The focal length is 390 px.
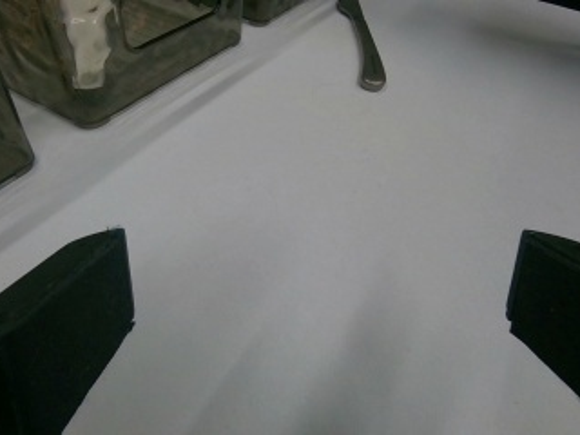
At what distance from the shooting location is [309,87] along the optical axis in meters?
0.27

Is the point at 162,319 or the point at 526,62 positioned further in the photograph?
the point at 526,62

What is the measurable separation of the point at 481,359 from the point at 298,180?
0.12 m

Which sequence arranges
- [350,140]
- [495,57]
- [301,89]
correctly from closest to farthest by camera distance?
[350,140], [301,89], [495,57]

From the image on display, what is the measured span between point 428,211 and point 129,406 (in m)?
0.16

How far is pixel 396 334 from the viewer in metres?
0.15

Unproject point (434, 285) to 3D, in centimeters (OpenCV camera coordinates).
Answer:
(6.3, 3.0, 17.2)

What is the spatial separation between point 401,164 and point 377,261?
0.244ft

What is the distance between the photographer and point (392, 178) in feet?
0.71

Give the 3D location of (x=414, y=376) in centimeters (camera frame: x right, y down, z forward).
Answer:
(4.5, 5.8, 14.4)

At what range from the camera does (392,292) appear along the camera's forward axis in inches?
6.58

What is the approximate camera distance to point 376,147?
23.3 centimetres

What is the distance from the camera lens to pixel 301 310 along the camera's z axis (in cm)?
15.6

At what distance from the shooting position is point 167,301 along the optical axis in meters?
0.15

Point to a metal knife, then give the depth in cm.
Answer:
[363, 46], 31.3 cm

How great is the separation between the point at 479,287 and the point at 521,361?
3.4 centimetres

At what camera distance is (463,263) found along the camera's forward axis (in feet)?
0.60

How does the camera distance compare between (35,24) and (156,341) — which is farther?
(35,24)
